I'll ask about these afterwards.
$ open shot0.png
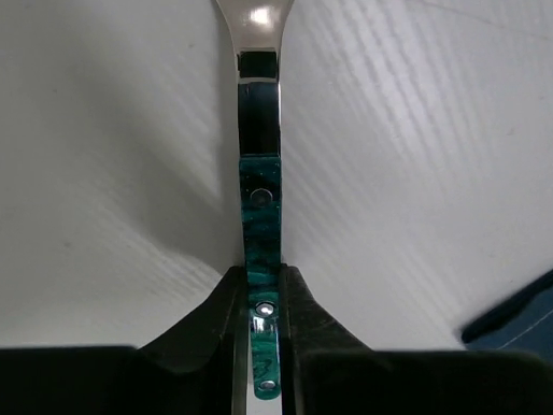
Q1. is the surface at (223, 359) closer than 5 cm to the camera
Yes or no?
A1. no

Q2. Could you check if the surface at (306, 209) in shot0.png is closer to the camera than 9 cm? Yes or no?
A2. no

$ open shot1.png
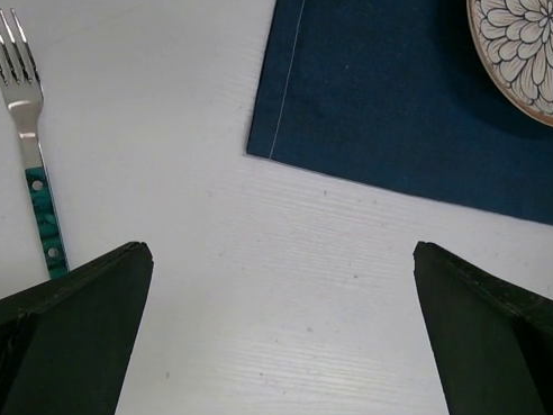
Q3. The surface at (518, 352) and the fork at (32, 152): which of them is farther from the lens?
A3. the fork at (32, 152)

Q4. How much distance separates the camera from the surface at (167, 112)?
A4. 31.9 cm

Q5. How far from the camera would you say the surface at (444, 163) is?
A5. 36.5 cm

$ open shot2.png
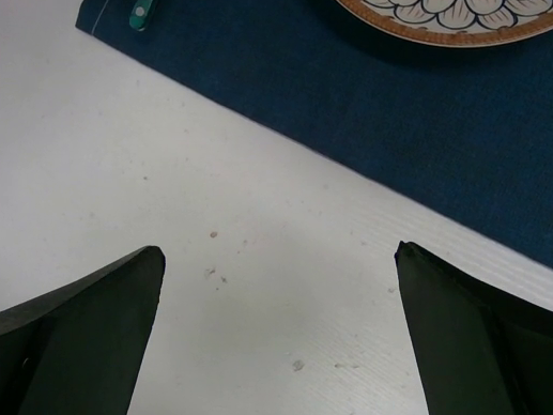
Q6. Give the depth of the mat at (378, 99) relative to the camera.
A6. 26.6 cm

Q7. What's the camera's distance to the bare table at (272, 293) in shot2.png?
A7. 29.4 cm

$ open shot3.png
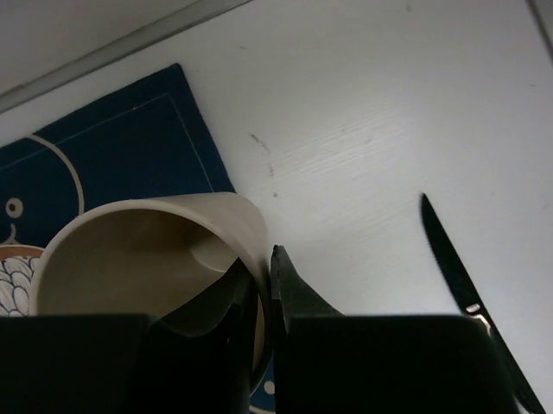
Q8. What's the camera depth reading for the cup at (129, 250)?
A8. 16.1 cm

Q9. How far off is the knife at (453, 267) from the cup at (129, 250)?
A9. 26.5 cm

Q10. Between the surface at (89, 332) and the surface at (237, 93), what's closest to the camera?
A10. the surface at (89, 332)

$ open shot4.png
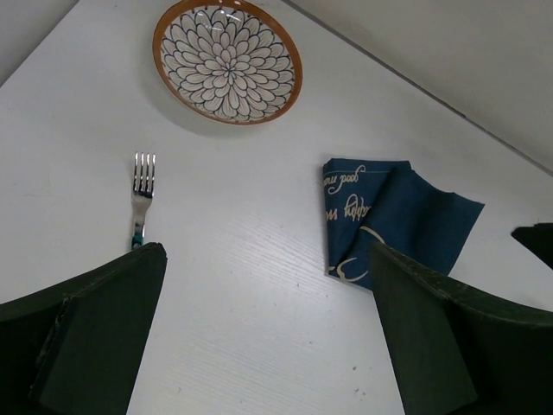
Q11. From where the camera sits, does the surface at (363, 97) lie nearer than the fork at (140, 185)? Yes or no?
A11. no

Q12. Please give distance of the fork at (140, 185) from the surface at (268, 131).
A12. 18.9 cm

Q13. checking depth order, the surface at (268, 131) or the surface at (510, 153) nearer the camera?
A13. the surface at (268, 131)

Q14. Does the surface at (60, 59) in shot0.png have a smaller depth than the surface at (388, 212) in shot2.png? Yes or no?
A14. yes

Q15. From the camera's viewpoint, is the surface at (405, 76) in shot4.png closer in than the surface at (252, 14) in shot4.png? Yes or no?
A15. no

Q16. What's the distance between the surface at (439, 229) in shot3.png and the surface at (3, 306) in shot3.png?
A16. 40.2 cm

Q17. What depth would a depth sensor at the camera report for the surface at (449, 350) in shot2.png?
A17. 10.0 cm

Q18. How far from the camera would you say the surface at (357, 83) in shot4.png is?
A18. 56.5 cm

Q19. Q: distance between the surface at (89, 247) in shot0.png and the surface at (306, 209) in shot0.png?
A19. 6.9 cm

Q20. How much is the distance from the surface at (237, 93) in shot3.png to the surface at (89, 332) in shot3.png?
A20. 30.0 cm

